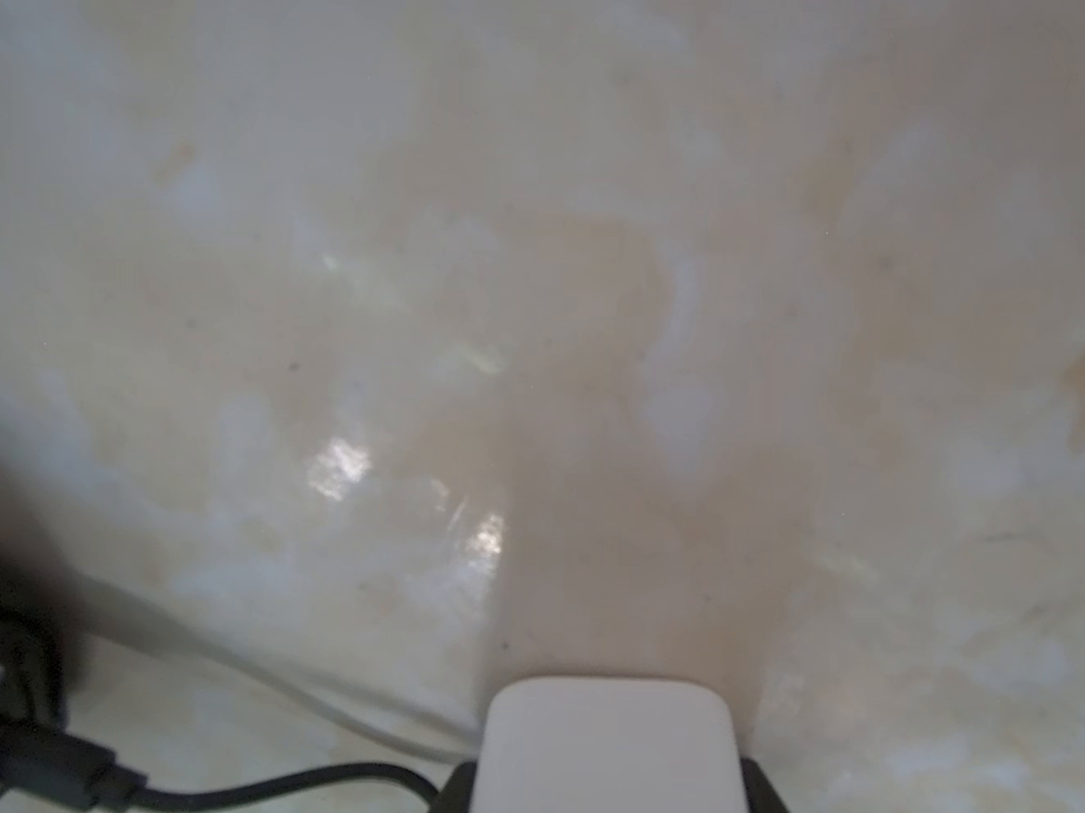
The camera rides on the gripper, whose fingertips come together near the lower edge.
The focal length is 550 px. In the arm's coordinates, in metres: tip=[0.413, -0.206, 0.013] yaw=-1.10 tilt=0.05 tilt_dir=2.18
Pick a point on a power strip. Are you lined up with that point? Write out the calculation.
Power strip: at (600, 795)
Where the gripper would land: (610, 793)
Offset right in the picture ≈ -0.001 m
Offset up in the picture ≈ 0.022 m
Picture right, in the arm's axes = (cos(yaw), sin(yaw)) = (cos(-1.10), sin(-1.10)) = (0.454, -0.891)
Picture up, in the arm's axes = (-sin(yaw), cos(yaw)) = (0.891, 0.454)
Move = offset right × picture right + offset up × picture up = -0.001 × (0.454, -0.891) + 0.022 × (0.891, 0.454) = (0.019, 0.011) m
Target = tip + move = (0.413, -0.206) + (0.019, 0.011) = (0.432, -0.195) m
Length of the move = √(0.019² + 0.011²) = 0.022 m
Lined up (within 0.02 m)? 0.022 ≥ 0.02, so no
